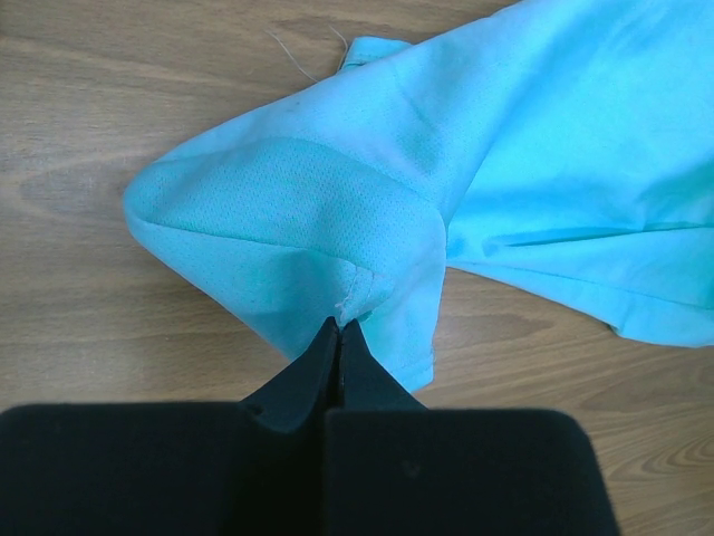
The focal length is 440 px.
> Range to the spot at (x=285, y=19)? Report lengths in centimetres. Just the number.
19.5
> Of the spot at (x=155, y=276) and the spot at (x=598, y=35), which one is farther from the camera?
spot at (x=598, y=35)
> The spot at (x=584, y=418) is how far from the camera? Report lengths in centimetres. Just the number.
31.1
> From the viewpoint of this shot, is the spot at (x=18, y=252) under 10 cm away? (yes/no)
no
